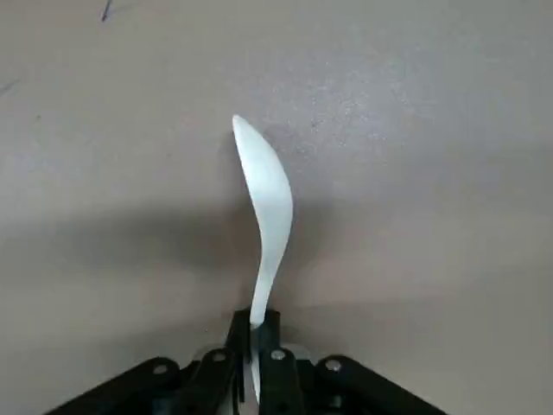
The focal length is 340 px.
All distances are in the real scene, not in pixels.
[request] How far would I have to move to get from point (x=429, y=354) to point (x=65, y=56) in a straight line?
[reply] Estimated: 21.3 cm.
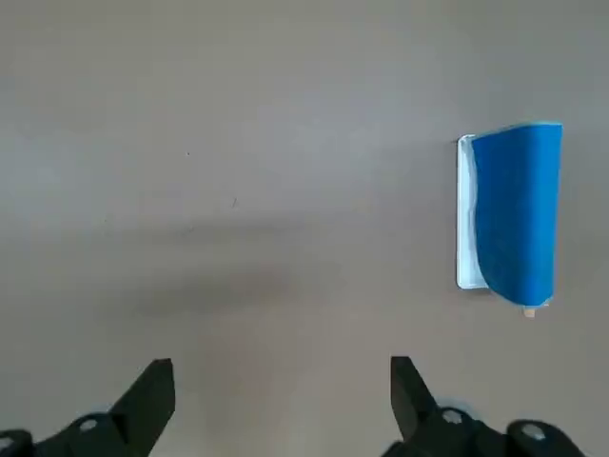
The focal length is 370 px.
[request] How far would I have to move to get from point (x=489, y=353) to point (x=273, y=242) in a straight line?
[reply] Estimated: 39.7 cm.
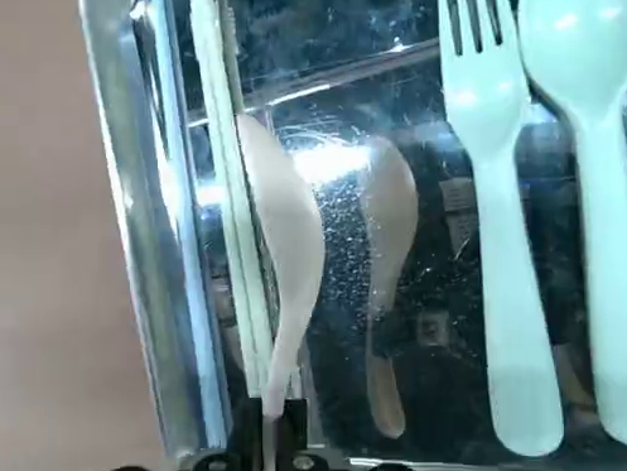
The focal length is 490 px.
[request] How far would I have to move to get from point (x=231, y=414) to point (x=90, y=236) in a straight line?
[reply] Estimated: 11.4 cm.
